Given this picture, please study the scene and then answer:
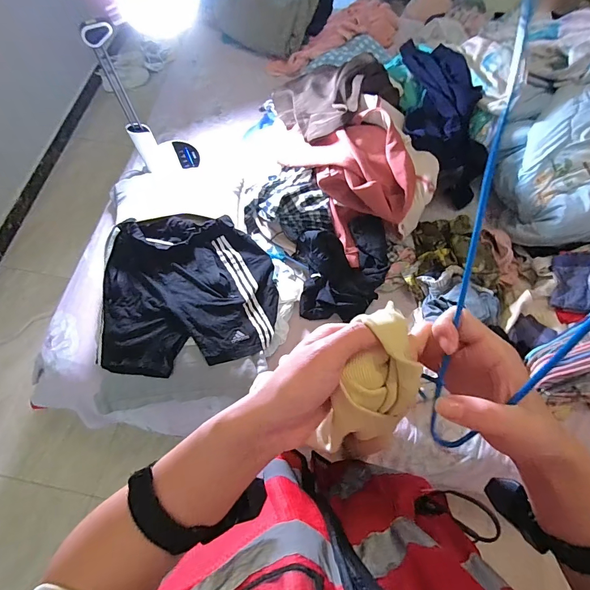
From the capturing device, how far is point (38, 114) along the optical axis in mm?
1542

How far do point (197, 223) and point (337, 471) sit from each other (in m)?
0.694

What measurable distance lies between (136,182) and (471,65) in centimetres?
101.2

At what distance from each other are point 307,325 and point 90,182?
3.649 feet

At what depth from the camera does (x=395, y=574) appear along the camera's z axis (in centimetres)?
29.1

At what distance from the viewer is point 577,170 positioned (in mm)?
910

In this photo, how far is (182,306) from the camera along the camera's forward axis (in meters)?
0.848

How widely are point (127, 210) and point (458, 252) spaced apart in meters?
0.982

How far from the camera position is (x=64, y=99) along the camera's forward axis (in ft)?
5.335

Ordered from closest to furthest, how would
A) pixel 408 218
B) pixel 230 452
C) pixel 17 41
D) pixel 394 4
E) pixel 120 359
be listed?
pixel 230 452, pixel 120 359, pixel 408 218, pixel 17 41, pixel 394 4

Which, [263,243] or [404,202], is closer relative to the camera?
[404,202]

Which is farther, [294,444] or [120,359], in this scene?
[120,359]

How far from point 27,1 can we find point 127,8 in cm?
45.1

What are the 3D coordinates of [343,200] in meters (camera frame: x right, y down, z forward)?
(0.132, -0.258, 0.966)

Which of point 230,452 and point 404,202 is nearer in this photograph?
point 230,452

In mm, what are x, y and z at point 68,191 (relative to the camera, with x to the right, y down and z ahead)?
(-899, -413, 1411)

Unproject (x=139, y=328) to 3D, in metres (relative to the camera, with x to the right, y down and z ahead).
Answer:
(-0.380, 0.082, 0.865)

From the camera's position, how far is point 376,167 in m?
0.908

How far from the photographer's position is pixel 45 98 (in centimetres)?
154.5

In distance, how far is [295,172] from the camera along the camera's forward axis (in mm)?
992

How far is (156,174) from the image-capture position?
1147mm

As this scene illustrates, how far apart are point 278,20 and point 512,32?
776mm

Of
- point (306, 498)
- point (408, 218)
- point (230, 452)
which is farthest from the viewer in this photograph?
point (408, 218)
